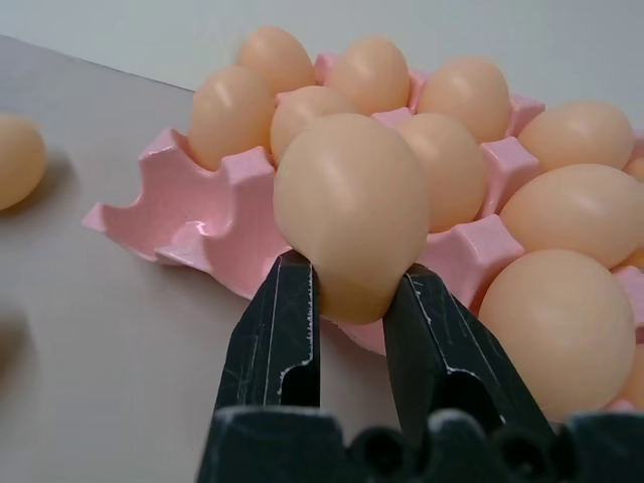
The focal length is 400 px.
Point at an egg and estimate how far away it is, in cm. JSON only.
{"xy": [352, 206], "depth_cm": 8.2}
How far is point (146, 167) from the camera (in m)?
0.165
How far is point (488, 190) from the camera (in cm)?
15.7
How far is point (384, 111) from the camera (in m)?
0.184
